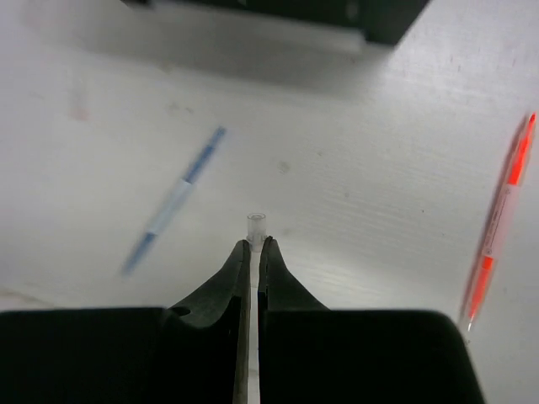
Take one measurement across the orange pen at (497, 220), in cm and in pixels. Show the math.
Real span: about 1.3 cm
Edge pixels: (489, 218), (509, 224)
Span in pixels = sqrt((509 - 489)^2 + (224 - 218)^2) = 21 px
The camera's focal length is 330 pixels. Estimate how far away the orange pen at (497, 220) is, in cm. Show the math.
Distance = focal length * real span / span in pixels = 330 * 1.3 / 21 = 20.4 cm
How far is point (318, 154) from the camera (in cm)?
22.7
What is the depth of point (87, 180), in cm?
25.6
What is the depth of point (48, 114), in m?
0.252
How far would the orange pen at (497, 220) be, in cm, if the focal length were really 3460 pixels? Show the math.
Distance = focal length * real span / span in pixels = 3460 * 1.3 / 21 = 214.2 cm
